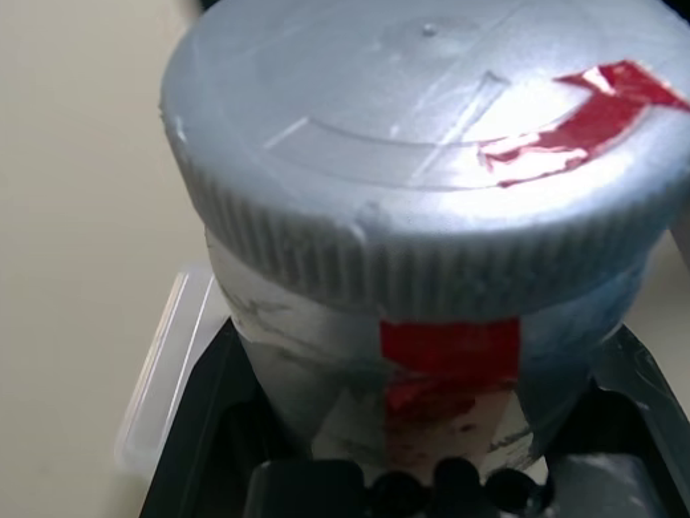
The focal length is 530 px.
distance the surface at (x=223, y=417) to the red arrow located at (x=581, y=120) (inches):
2.6
farther target (the red arrow located at (x=581, y=120), the surface at (x=223, y=417)):
surface at (x=223, y=417)
Euclidean distance the surface at (x=223, y=408) to the surface at (x=445, y=312) (inches):
1.8
the surface at (x=548, y=416) depth (inches):
3.0
the surface at (x=492, y=132) depth value (inches):
2.0
larger camera distance the surface at (x=223, y=408) or the surface at (x=561, y=129):
surface at (x=223, y=408)
the surface at (x=422, y=389) depth (inches):
2.5
distance camera to the surface at (x=445, y=312) (inches):
2.1
